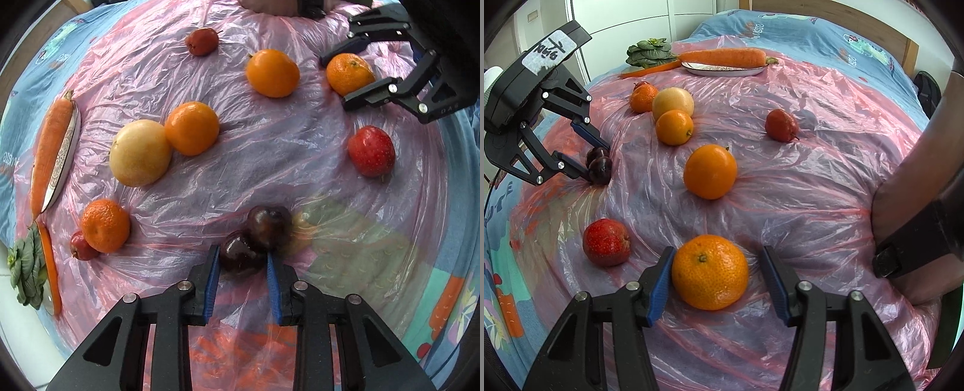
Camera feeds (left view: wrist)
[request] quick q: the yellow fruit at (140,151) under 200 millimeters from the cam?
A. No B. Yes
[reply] B
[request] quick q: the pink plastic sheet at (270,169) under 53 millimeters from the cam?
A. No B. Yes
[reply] A
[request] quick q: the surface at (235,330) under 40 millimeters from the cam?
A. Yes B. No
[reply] B
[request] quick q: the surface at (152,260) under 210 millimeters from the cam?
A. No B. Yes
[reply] B
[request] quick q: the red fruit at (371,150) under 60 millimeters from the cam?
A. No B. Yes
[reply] A
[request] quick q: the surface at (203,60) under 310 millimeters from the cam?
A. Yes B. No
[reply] A
